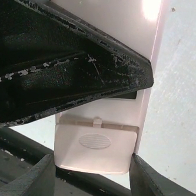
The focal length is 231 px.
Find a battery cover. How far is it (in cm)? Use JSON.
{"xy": [93, 145], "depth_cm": 13.9}
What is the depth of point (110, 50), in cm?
10.3
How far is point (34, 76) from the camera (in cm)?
11.0
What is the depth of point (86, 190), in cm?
38.8
